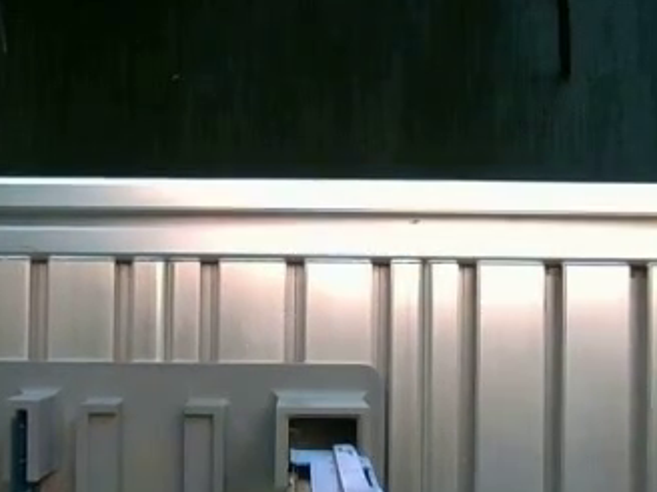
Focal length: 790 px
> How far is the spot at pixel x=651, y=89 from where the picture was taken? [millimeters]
1195 mm
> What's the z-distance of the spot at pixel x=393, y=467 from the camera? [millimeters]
358 mm
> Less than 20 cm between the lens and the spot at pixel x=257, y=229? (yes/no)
No
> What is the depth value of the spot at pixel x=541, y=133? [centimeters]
118.3 cm
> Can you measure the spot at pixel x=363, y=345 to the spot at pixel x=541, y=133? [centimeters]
89.8 cm
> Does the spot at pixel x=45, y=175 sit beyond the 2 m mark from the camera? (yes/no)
No
